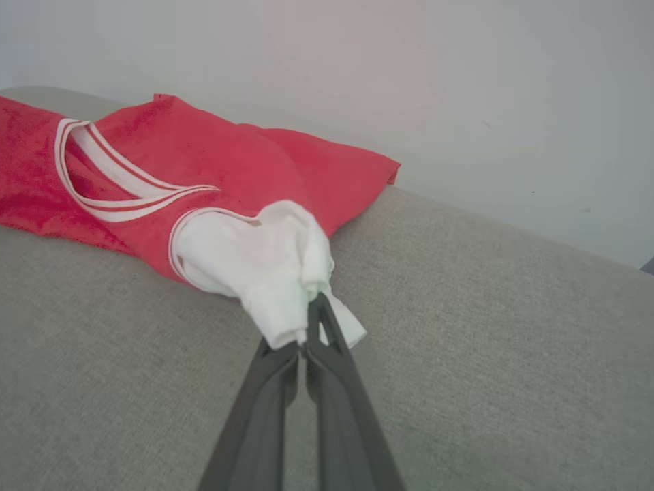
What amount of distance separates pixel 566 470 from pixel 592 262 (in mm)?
187

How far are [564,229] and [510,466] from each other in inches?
15.39

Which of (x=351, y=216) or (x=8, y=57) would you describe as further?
(x=8, y=57)

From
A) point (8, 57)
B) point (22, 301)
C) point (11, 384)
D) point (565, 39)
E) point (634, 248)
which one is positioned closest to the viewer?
point (11, 384)

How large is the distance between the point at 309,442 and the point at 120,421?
10.9 cm

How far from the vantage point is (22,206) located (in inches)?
9.64

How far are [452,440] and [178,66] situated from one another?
0.604 m

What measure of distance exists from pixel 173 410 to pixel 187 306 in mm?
67

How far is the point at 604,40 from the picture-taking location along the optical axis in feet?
1.108

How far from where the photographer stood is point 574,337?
0.246 metres

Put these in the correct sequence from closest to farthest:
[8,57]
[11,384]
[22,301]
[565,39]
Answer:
[11,384]
[22,301]
[565,39]
[8,57]

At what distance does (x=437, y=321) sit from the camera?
240 mm

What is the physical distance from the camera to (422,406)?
20.1 centimetres

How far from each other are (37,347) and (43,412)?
0.148 ft

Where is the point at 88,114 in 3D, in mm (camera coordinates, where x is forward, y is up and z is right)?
(430, 179, -325)

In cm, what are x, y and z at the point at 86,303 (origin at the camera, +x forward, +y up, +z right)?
(22.6, -4.1, -17.2)

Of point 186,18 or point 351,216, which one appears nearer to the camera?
point 351,216

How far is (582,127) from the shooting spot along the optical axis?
395 millimetres

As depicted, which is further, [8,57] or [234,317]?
[8,57]

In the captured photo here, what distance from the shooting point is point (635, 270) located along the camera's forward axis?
306mm

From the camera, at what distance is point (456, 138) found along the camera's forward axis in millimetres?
449

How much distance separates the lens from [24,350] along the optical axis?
0.662ft

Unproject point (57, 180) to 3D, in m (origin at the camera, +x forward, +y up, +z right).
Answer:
(0.244, 0.051, -0.211)
